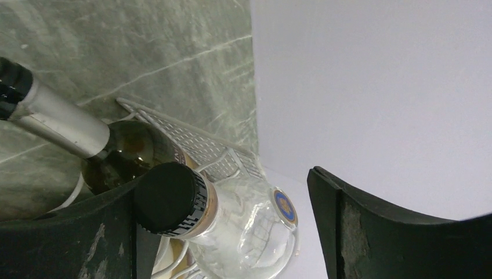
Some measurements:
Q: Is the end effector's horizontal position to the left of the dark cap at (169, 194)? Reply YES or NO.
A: NO.
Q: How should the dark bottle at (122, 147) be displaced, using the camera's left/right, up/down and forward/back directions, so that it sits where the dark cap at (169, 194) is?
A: 6.4 cm to the right / 1.5 cm down / 8.7 cm back.
